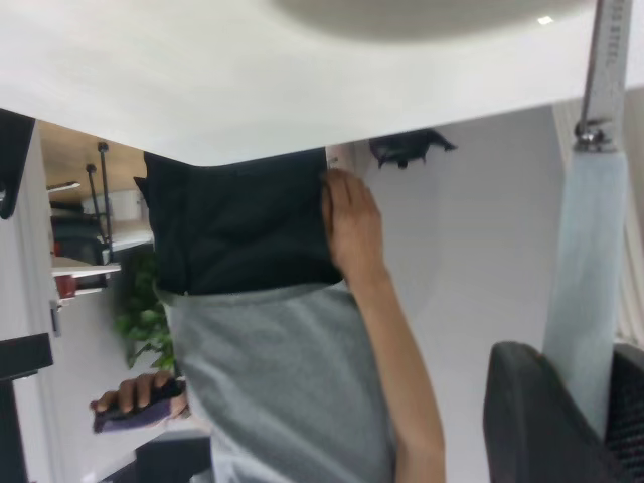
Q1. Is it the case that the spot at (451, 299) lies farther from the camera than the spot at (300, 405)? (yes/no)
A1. Yes.

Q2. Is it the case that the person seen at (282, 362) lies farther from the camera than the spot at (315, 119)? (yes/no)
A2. Yes.

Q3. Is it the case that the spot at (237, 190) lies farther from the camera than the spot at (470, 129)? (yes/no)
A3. No.

